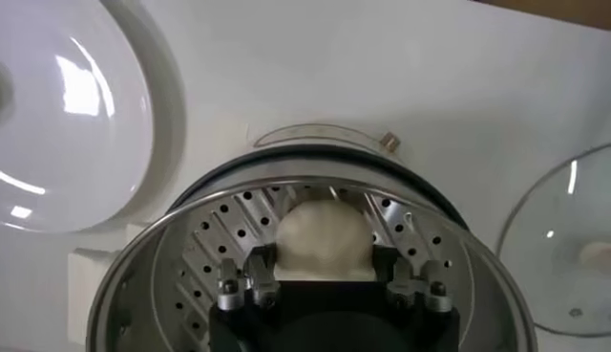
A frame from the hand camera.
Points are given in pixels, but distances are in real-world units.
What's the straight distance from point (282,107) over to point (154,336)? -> 10.3 inches
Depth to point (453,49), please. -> 13.4 inches
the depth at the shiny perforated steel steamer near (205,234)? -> 10.1 inches
